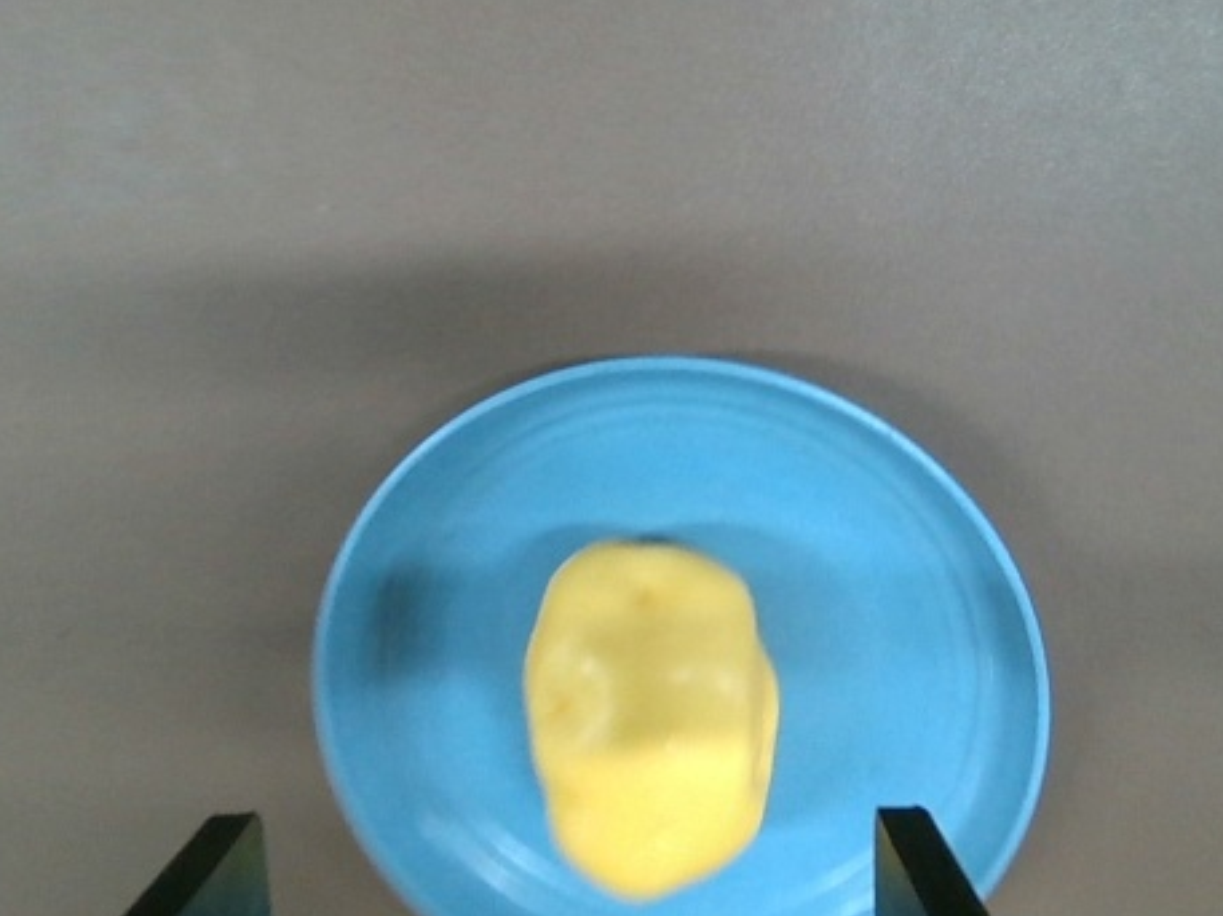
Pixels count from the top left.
light-blue plate pixel: column 916, row 590
yellow potato (x, y): column 651, row 711
